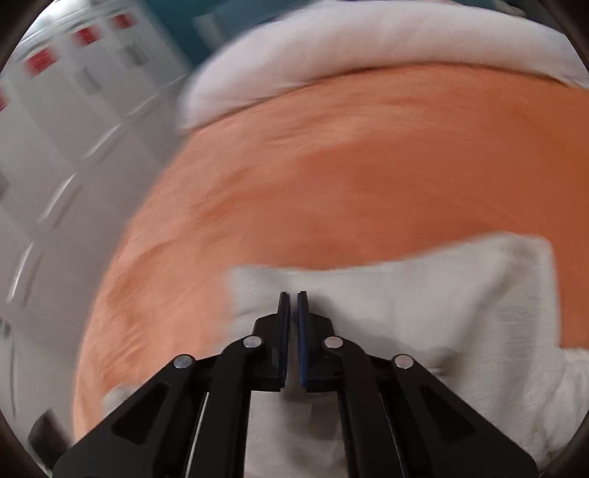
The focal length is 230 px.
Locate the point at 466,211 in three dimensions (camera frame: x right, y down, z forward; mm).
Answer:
(149, -24, 154)

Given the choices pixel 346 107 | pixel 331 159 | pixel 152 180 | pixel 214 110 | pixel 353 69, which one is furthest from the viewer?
pixel 152 180

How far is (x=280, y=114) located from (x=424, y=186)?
15.18 inches

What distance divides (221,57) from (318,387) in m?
0.836

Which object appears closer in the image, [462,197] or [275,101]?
[462,197]

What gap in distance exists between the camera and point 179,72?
4.122ft

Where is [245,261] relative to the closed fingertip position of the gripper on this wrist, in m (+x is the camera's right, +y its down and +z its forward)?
(-0.054, -0.013, 0.107)

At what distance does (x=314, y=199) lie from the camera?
24.4cm

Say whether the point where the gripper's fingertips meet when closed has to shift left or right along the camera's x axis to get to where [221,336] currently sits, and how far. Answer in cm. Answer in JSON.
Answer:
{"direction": "left", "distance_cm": 7.2}

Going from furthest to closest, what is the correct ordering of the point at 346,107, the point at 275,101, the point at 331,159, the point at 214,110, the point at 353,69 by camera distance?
the point at 214,110, the point at 275,101, the point at 353,69, the point at 346,107, the point at 331,159

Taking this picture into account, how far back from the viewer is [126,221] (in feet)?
3.163

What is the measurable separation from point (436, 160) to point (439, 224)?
0.280ft

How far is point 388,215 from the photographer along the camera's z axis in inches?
7.53

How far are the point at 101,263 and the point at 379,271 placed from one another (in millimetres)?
1207

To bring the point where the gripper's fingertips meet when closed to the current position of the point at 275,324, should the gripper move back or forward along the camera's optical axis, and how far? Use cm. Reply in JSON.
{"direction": "back", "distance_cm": 3.6}

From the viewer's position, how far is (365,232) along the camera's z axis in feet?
0.631

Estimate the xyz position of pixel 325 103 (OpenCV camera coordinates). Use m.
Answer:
(0.062, -0.274, 0.394)

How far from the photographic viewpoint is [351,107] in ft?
1.110

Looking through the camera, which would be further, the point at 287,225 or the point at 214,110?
the point at 214,110

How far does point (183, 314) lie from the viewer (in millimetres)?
231

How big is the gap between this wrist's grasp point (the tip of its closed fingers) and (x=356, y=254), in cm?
7.8

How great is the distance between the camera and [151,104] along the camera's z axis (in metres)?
1.067

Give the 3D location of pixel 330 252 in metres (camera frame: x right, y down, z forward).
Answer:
(0.031, 0.011, 0.197)

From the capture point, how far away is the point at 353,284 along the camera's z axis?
123 millimetres

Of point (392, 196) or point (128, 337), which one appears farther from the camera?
point (128, 337)

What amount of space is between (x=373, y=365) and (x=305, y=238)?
161 millimetres

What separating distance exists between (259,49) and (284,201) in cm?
53.8
